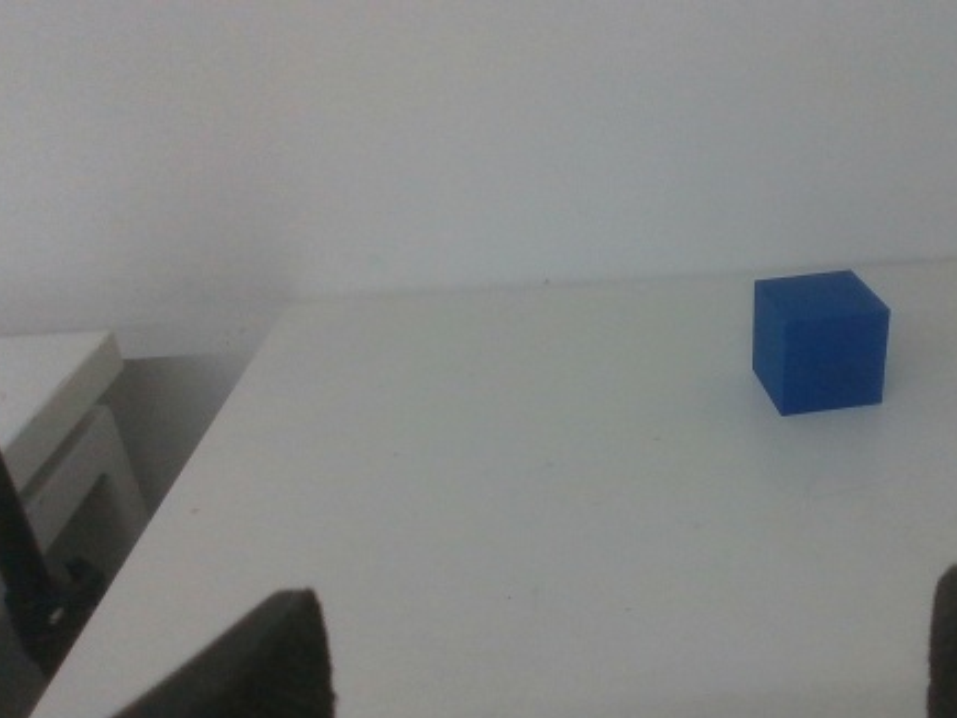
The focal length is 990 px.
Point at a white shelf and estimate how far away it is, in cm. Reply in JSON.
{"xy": [34, 419], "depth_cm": 53.5}
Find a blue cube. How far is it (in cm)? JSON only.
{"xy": [819, 340], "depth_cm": 46.5}
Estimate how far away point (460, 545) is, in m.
0.406
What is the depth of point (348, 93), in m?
0.565
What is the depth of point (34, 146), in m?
0.578
